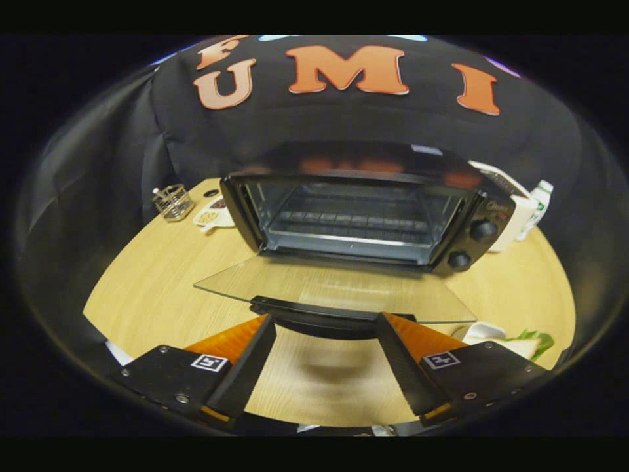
Between the small white dish at x=214, y=214 and pixel x=455, y=210, which is further from where the shot was taken?
A) pixel x=455, y=210
B) the small white dish at x=214, y=214

B)

Which one's further back, the wooden counter at x=163, y=275 or pixel x=337, y=393?
A) pixel x=337, y=393
B) the wooden counter at x=163, y=275

B)

Find the distance between pixel x=232, y=289 and the camera.
A) 2 in
B) 14 in
C) 4 in
D) 8 in

B)

I need to know which of pixel x=439, y=110 and pixel x=415, y=391 is farther from the camera.
A) pixel x=439, y=110
B) pixel x=415, y=391

A)

Is pixel x=211, y=360 at less than 6 in from the camera?
A) No
B) Yes

B)

